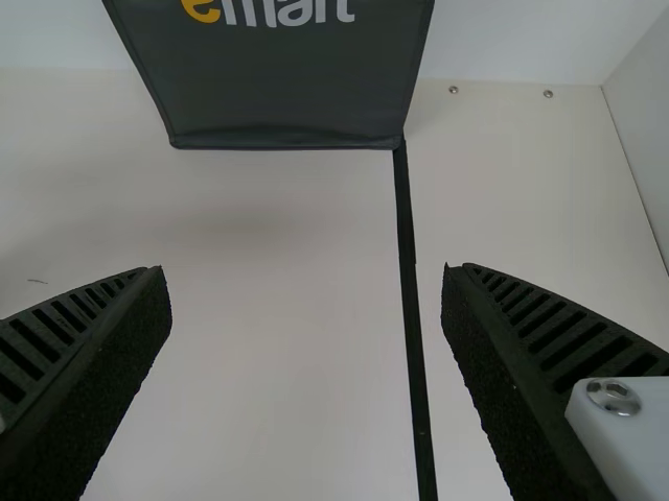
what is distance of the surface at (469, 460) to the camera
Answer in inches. Approx. 15.2 inches.
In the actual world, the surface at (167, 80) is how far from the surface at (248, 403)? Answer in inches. Approx. 13.5 inches.
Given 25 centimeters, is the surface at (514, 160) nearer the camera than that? No.
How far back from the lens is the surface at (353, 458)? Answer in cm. Approx. 38.2 centimeters.
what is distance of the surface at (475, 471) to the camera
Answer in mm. Approx. 382 millimeters.
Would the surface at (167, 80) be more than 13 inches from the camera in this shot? Yes.
